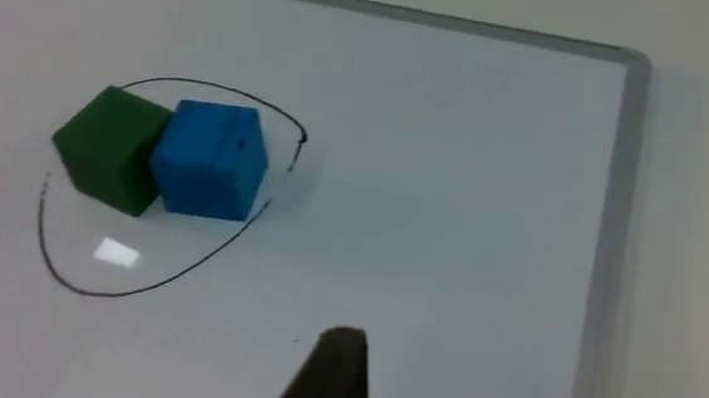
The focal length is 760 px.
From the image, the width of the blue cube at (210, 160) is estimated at 7.1 cm.
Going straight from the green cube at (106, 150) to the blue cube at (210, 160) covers 6.0 cm.
